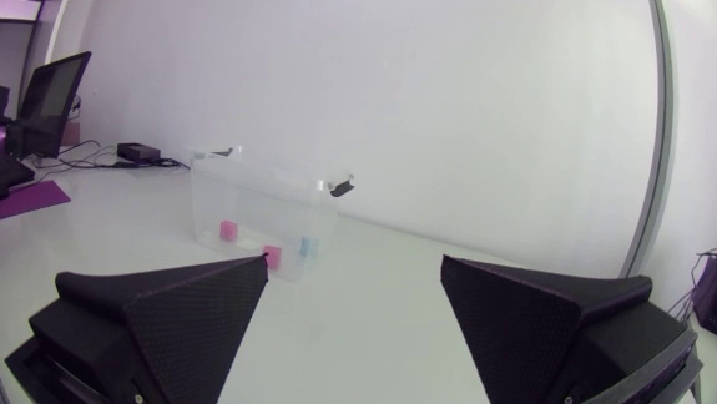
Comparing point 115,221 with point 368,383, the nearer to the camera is point 368,383.
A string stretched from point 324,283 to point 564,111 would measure 30.2 inches.
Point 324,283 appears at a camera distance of 18.2 inches.
